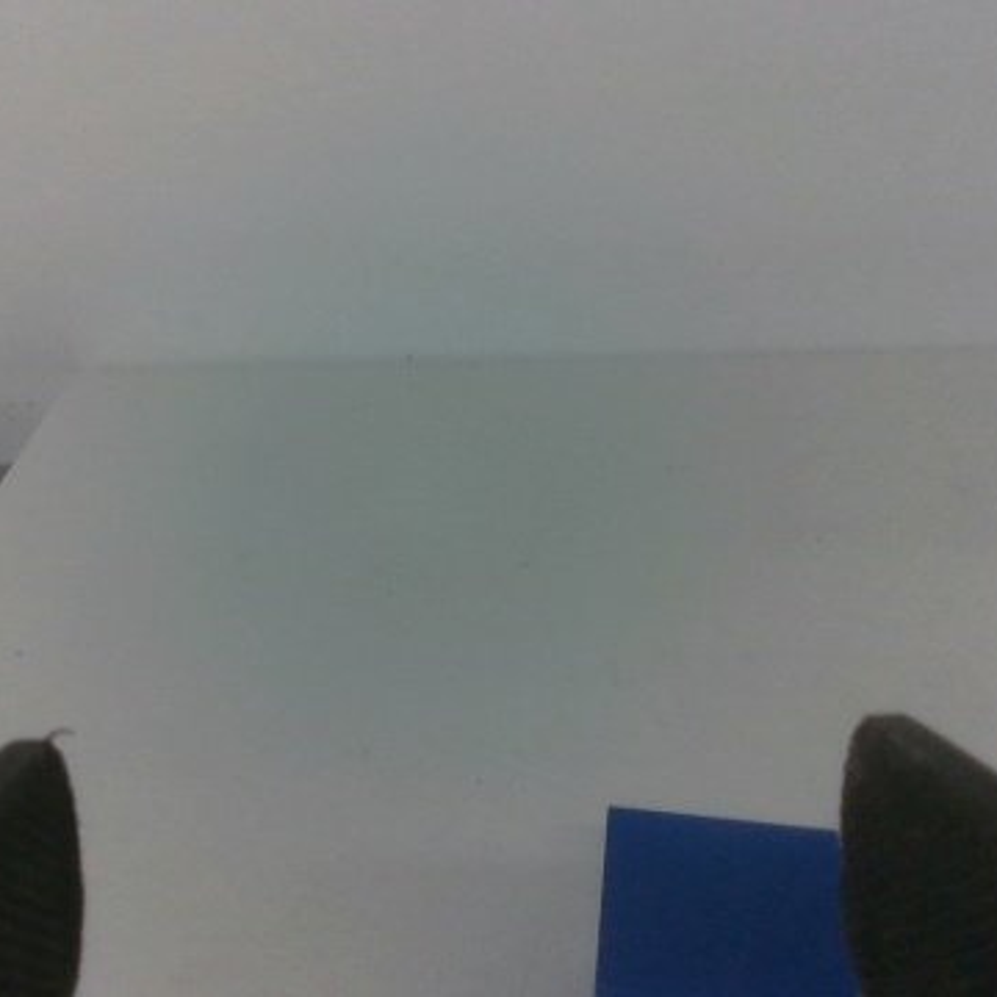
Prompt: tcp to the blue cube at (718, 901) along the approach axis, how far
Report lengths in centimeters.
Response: Ignoring sideways offset, the blue cube at (718, 901) is ahead of the fingertips along the gripper's pointing direction by 11.7 cm.

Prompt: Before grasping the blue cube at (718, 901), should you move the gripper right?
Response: yep

